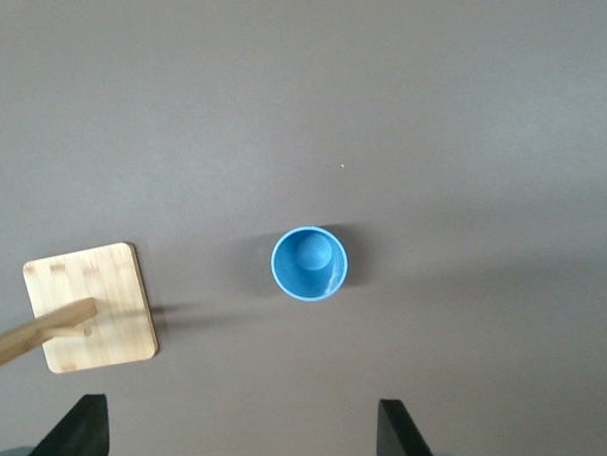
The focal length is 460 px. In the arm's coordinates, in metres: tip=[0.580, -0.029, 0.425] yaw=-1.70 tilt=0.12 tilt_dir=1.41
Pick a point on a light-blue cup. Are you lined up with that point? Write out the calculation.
Light-blue cup: at (309, 258)
Where the gripper would land: (304, 272)
Gap right in the image ≈ 0.007 m
Gap up in the image ≈ 0.016 m
Image right, in the arm's axes = (cos(yaw), sin(yaw)) = (cos(-1.70), sin(-1.70)) = (-0.129, -0.992)
Image up, in the arm's axes = (-sin(yaw), cos(yaw)) = (0.992, -0.129)
Move = gap right · image right + gap up · image up = 0.007 · (-0.129, -0.992) + 0.016 · (0.992, -0.129) = (0.015, -0.009) m
New position = tip + move = (0.580, -0.029) + (0.015, -0.009) = (0.595, -0.038) m
Distance to move = √(0.015² + (-0.009)²) = 0.017 m
Lined up (within 0.02 m)? 0.017 < 0.02, so yes
